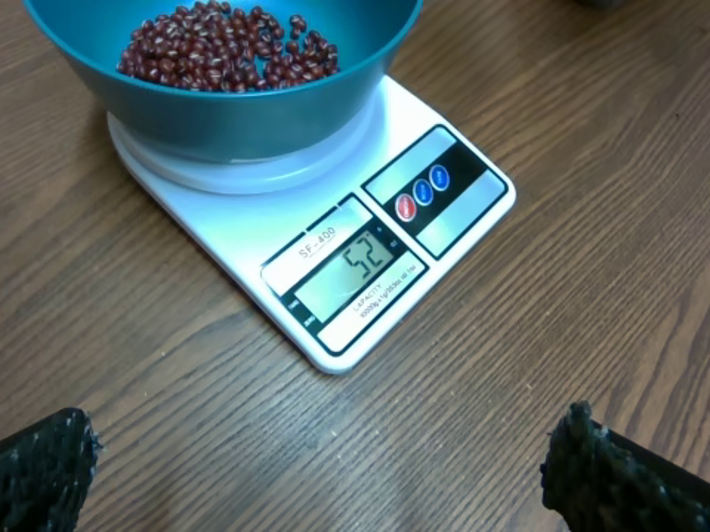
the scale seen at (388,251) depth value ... 24 centimetres.
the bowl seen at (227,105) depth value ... 17 centimetres.
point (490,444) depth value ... 22 centimetres.
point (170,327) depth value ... 23 centimetres.
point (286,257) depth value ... 23 centimetres.
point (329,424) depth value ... 22 centimetres.
